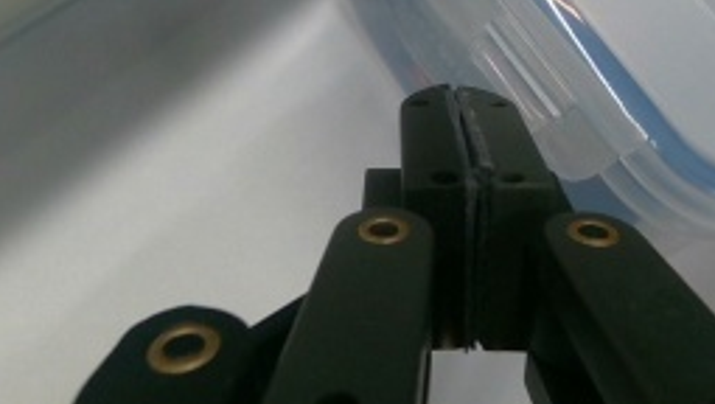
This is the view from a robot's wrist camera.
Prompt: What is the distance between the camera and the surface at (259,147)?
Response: About 15.2 centimetres

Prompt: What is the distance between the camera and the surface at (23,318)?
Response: About 13.1 centimetres

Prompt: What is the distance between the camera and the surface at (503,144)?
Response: About 9.5 centimetres

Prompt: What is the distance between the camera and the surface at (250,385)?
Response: About 6.4 centimetres

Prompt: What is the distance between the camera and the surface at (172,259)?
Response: About 13.9 centimetres

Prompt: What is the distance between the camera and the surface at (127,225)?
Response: About 14.1 centimetres

